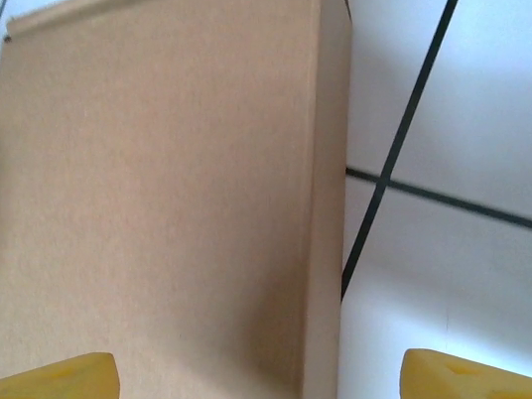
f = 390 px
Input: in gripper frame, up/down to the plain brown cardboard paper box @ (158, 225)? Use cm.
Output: up 1.3
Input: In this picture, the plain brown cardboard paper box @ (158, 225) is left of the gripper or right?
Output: left
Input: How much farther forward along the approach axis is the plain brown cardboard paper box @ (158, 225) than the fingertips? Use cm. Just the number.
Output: 5.3
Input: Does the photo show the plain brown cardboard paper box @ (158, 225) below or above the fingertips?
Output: above
